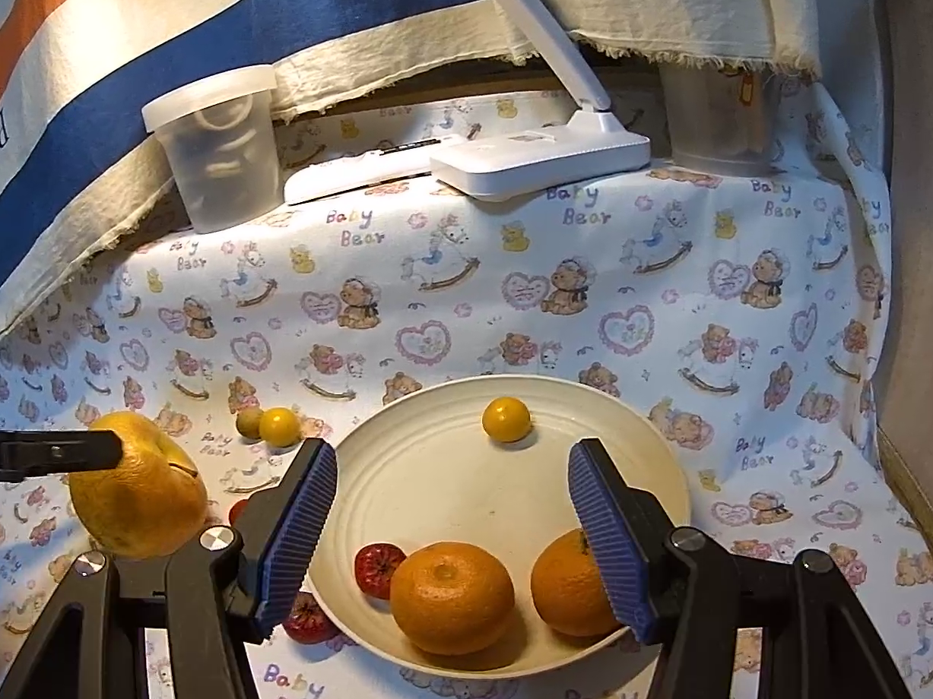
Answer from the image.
Query: What depth does the camera see the small yellow fruit at (507, 419) at in cm?
Result: 26.7
Query: What depth does the camera see the white desk lamp at in cm?
Result: 23.9
Query: What depth does the camera see the striped hanging cloth at in cm?
Result: 24.4
Query: What depth does the camera see the red fruit at (378, 570) at in cm?
Result: 18.6
Query: What depth does the camera see the cream plate at in cm?
Result: 25.4
Query: Would the small yellow fruit at (507, 419) make it through a 1 centimetre-wide passage? True or false?
Result: False.
